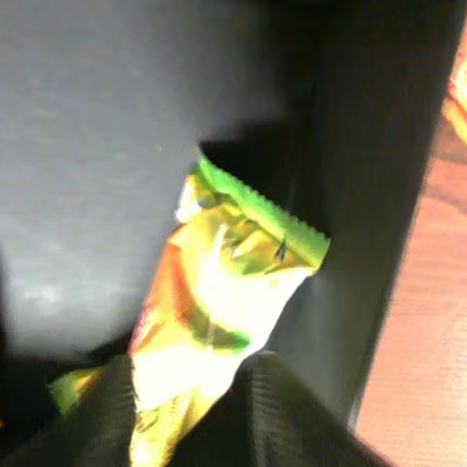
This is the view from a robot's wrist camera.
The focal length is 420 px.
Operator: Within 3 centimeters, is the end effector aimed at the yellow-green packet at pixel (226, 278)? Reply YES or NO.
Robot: YES
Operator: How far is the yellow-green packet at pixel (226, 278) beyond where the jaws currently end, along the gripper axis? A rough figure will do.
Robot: 4 centimeters along the approach axis.
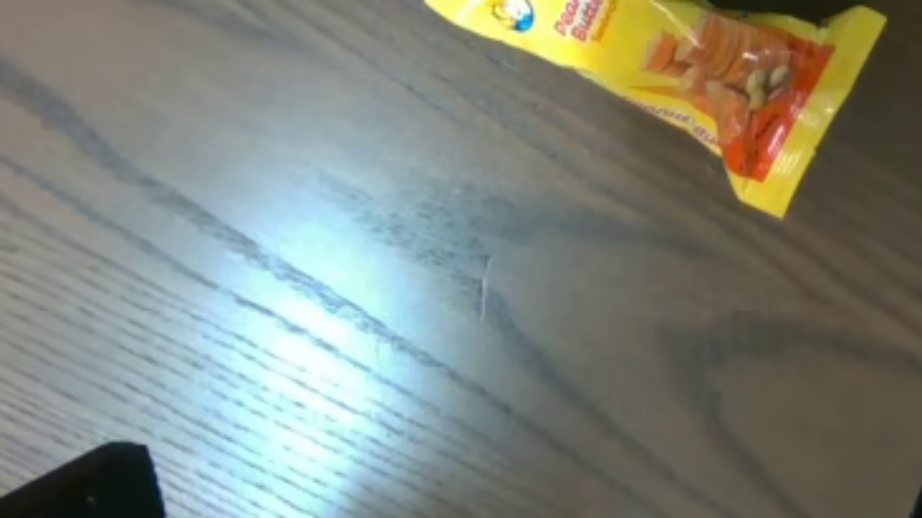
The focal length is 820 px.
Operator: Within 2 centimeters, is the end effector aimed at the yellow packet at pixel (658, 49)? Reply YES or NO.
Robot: NO
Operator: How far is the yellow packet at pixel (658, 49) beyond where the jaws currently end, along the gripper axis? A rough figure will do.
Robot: 15 centimeters along the approach axis.
